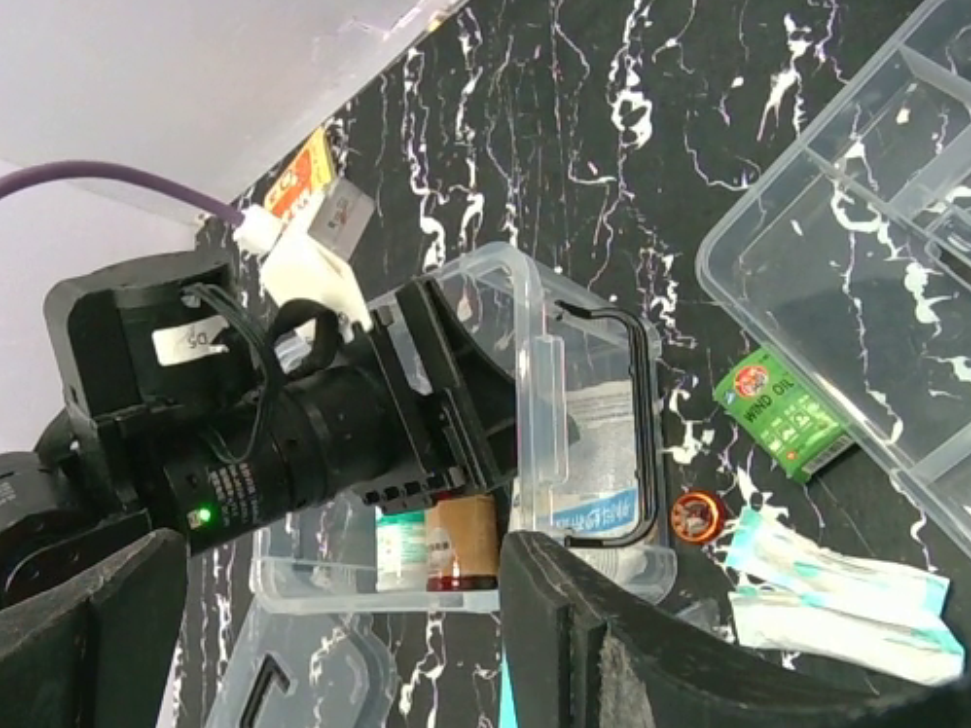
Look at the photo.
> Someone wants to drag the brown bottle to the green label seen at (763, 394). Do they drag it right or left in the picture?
right
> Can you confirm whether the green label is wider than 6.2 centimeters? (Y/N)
N
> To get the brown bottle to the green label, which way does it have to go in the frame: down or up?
up
